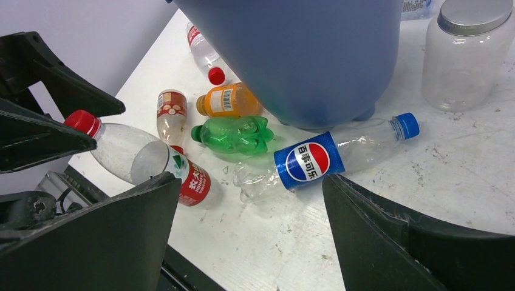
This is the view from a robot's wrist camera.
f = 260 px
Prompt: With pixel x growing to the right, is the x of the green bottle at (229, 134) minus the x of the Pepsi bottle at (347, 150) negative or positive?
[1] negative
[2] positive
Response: [1] negative

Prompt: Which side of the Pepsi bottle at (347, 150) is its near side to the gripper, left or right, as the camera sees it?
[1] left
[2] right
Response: [1] left

